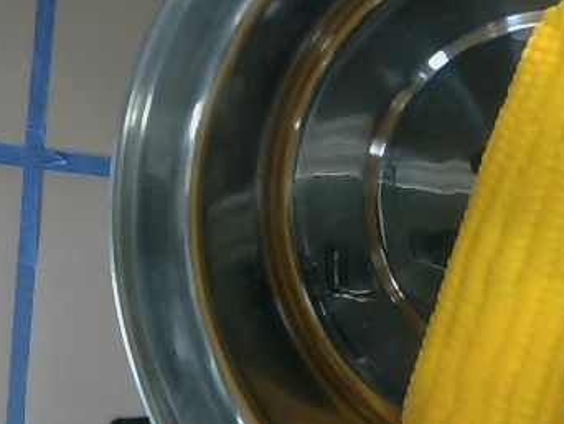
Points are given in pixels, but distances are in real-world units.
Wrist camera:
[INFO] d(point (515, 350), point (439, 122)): 92 mm
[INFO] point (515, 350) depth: 215 mm
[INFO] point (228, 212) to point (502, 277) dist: 82 mm
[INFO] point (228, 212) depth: 230 mm
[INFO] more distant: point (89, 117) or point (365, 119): Point (89, 117)
